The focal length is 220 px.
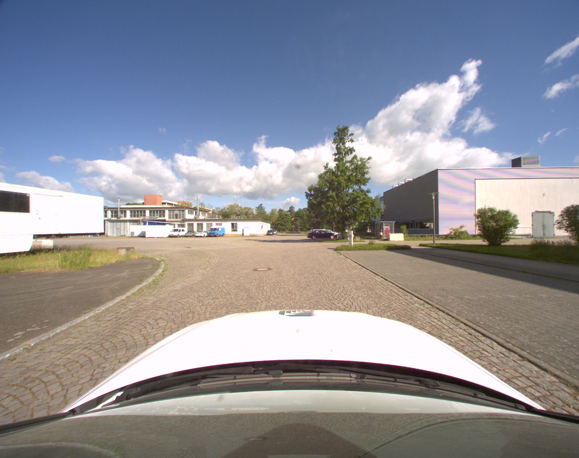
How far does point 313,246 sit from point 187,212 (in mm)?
45892

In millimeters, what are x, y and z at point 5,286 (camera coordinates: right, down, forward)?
(-7926, 1590, 5953)

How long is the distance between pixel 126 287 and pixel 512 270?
1179 centimetres

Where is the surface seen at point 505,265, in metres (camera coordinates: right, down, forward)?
(7.92, 1.39, 8.08)

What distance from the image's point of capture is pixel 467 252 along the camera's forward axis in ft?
41.3

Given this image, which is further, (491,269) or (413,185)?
(413,185)

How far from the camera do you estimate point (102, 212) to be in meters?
15.1

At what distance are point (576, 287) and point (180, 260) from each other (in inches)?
575

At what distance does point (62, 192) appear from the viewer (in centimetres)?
1262

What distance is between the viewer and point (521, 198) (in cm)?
2657

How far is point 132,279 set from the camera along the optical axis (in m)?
6.73

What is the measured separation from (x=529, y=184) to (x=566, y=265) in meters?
27.6

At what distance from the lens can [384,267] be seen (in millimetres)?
8386

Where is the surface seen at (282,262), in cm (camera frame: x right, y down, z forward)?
(-52, 165, 1039)

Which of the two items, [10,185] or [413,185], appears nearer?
[10,185]

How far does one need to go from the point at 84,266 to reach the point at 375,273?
444 inches

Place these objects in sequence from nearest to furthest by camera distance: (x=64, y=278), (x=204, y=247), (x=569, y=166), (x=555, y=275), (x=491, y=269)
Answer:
(x=555, y=275)
(x=64, y=278)
(x=491, y=269)
(x=204, y=247)
(x=569, y=166)

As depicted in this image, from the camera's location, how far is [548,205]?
26499 millimetres

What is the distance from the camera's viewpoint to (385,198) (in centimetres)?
4321

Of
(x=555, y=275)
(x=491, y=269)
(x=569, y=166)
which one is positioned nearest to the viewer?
(x=555, y=275)

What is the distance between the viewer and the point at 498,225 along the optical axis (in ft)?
48.4

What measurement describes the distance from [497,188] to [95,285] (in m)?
37.4

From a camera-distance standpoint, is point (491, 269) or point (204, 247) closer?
point (491, 269)
